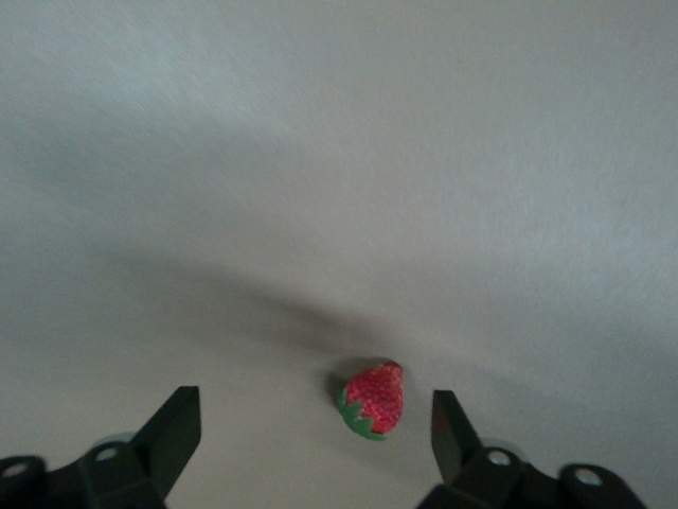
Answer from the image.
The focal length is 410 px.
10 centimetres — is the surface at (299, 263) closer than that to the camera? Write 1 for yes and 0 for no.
0
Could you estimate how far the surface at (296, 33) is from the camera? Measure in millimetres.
Roughly 182 millimetres from the viewpoint.
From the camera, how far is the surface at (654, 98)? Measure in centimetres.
The surface at (654, 98) sits about 17.7 centimetres away.
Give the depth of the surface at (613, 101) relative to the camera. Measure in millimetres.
178 millimetres or so.
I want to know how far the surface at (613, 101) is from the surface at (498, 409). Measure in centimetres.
It comes to 15.3 centimetres.
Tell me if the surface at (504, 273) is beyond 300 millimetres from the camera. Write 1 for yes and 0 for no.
0
